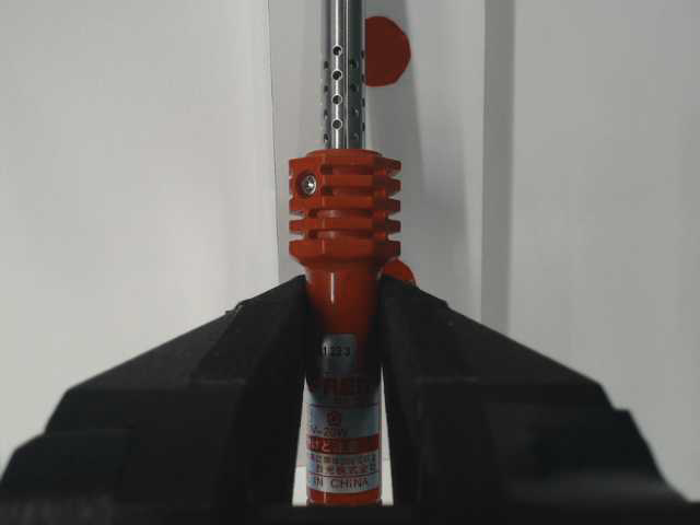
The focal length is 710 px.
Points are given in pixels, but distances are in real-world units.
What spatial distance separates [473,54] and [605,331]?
9.5cm

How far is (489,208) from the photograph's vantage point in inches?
8.42

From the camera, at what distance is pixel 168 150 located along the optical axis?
206 mm

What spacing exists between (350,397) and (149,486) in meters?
0.083

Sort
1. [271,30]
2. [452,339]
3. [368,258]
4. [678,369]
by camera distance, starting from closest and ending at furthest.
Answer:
[452,339], [368,258], [271,30], [678,369]

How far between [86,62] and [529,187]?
13.4 centimetres

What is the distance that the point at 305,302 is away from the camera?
0.151m

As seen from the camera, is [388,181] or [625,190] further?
[625,190]

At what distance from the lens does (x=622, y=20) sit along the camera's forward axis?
8.18 inches

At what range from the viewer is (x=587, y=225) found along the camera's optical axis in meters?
0.217

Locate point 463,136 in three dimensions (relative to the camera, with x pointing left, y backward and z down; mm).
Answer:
(-33, -199, -38)

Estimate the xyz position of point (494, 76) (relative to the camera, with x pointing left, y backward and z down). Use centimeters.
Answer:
(-4.4, -20.8, -5.8)

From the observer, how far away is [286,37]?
0.615 ft

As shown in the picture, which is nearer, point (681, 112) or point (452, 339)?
point (452, 339)

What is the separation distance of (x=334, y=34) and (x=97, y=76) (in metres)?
0.083

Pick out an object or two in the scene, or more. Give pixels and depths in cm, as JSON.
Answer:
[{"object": "soldering iron", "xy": [340, 251], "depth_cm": 14.3}]

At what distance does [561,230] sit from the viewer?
0.217 meters

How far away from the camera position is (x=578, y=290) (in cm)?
22.0
